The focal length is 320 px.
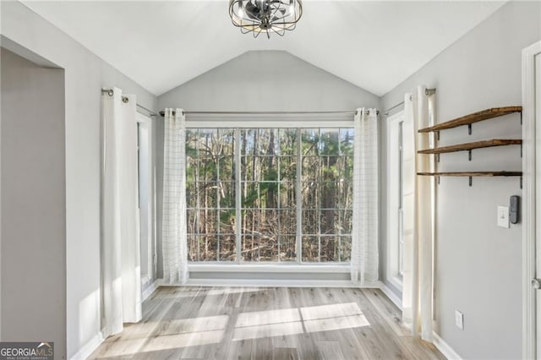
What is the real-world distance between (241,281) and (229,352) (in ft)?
5.00

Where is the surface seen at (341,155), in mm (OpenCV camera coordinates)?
(917, -313, 4102)

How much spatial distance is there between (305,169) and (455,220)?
2.02 meters

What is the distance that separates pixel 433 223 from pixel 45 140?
3.07 metres

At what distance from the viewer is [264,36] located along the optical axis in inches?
142

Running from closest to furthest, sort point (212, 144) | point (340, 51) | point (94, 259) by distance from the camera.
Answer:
point (94, 259) < point (340, 51) < point (212, 144)

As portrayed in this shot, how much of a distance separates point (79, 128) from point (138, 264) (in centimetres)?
143

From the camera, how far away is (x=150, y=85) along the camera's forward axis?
3635 mm

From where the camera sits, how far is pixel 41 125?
2.24 meters

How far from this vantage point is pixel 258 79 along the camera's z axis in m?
4.01

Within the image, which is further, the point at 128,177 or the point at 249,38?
the point at 249,38

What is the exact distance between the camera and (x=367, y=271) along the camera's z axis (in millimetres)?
3936

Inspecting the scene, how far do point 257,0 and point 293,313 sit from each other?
2.85m

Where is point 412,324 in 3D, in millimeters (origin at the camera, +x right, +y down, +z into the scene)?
(1254, 1277, 2797)

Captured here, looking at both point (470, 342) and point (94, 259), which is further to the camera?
point (94, 259)

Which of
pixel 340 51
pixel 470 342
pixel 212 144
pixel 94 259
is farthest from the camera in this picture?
pixel 212 144

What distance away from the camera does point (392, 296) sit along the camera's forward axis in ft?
11.9

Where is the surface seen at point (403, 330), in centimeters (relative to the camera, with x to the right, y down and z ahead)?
(123, 139, 292)

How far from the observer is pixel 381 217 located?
13.1ft

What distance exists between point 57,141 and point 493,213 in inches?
116

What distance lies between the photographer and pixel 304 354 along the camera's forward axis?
252 centimetres

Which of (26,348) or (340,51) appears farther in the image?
(340,51)

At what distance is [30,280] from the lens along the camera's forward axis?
88.5 inches
